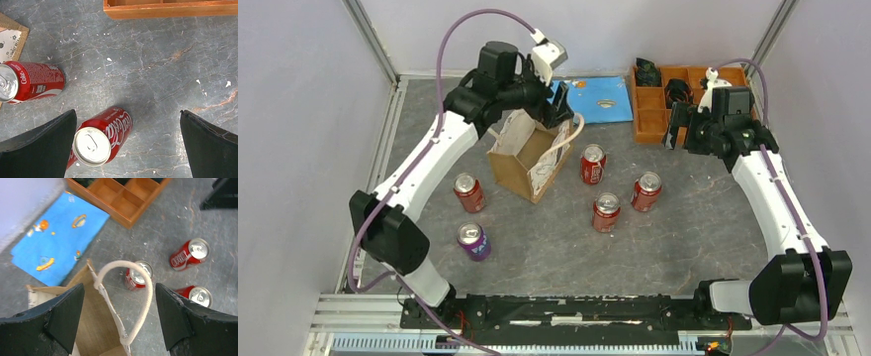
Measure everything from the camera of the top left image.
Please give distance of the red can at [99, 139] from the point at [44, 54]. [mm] 230
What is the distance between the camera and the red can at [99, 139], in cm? 23.4
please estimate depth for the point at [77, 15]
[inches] 13.7
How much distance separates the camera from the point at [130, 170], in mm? 349
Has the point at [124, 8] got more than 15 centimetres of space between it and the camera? Yep
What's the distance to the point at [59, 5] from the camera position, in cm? 35.6
